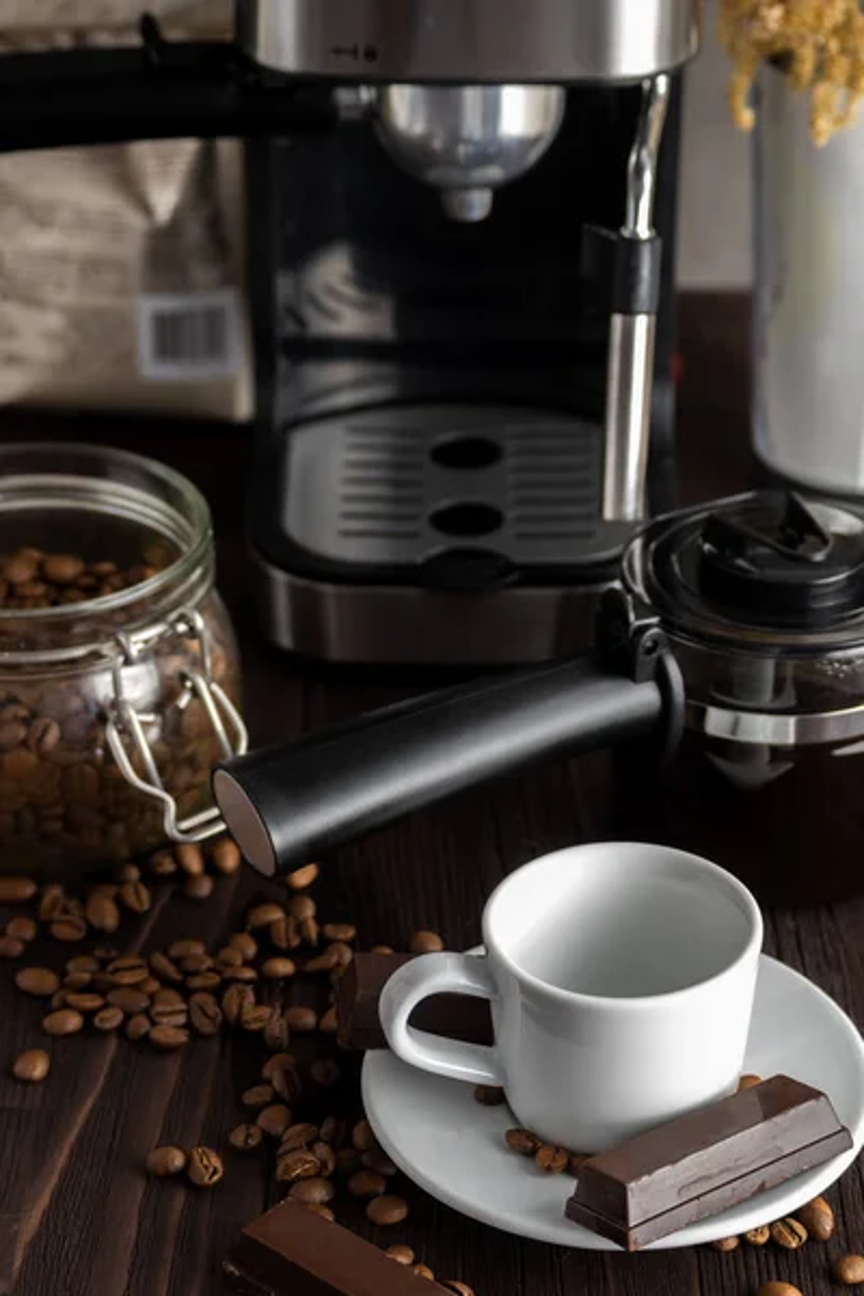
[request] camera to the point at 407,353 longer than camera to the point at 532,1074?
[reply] yes
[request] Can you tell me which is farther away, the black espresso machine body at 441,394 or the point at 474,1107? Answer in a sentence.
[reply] The black espresso machine body at 441,394 is further away.
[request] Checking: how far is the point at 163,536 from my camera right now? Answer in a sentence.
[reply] The depth is 1114 millimeters.
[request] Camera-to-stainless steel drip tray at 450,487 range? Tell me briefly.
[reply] About 1185 millimeters from the camera.
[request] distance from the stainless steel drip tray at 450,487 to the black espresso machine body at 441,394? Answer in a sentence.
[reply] They're about 70 millimeters apart.
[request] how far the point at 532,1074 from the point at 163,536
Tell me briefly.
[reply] Straight line: 312 millimeters.
